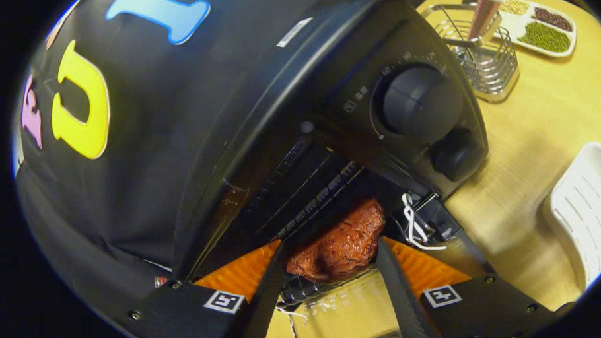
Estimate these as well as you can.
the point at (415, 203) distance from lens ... 15.3cm
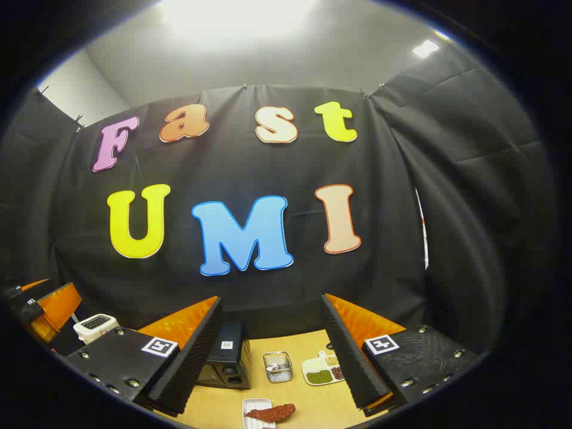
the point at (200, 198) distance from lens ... 63.8cm
